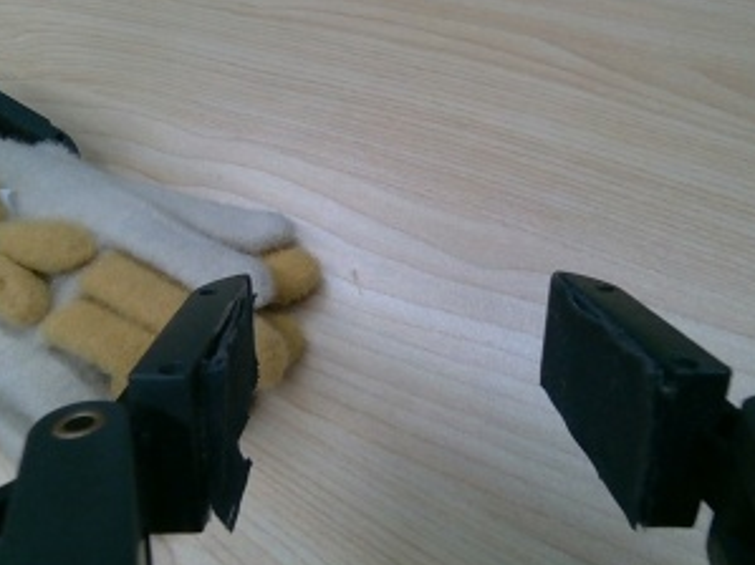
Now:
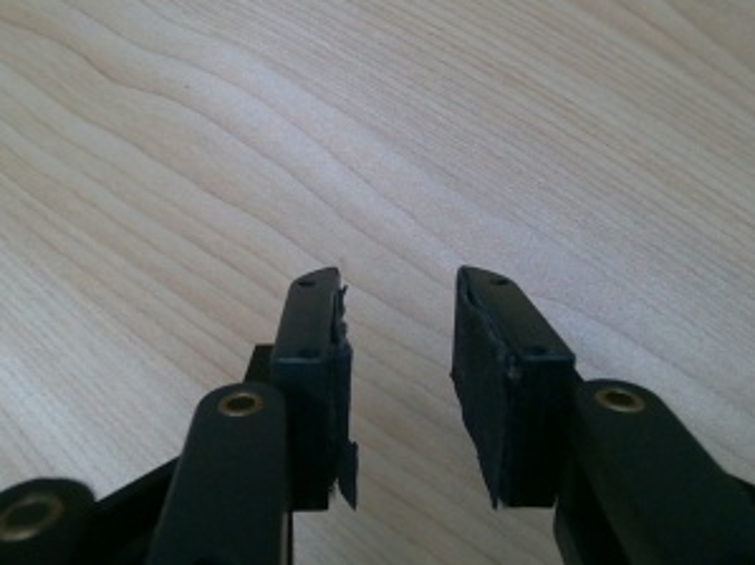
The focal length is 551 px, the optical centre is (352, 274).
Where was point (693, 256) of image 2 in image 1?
[633, 218]
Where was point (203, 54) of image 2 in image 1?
[227, 152]
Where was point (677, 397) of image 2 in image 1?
hidden
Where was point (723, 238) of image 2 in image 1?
[654, 201]
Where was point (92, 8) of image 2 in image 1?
[142, 139]
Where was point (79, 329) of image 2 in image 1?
hidden
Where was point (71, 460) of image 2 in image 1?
hidden
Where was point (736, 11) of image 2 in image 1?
[623, 48]
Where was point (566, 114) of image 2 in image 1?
[509, 139]
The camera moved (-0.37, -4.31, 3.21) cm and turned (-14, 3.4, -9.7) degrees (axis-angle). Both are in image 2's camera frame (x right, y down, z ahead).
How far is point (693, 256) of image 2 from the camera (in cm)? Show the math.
Match in image 1: (633, 218)
Lens distortion: small
With the camera's turn undone = (633, 218) rotated by (14, -3.4, 9.7) degrees = (621, 128)
Parallax in y = 128 − 256 = -128 px
Pixels from centre = 128 − 274 = -146 px
Depth = (focal length × move down − pixels from centre × move ahead) / parallax = (551 × (-4.31) − (-146) × 3.21) / (-128) = (-2374.81 − (-468.66)) / (-128) = -1906.15 / (-128) = 14.9 cm
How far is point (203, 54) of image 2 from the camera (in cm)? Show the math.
Match in image 1: (227, 152)
Lens distortion: small
With the camera's turn undone = (227, 152) rotated by (14, -3.4, 9.7) degrees = (215, -29)
Parallax in y = -29 − 54 = -83 px
Pixels from centre = -29 − 274 = -303 px
Depth = (focal length × move down − pixels from centre × move ahead) / parallax = (551 × (-4.31) − (-303) × 3.21) / (-83) = (-2374.81 − (-972.63)) / (-83) = -1402.18 / (-83) = 16.9 cm
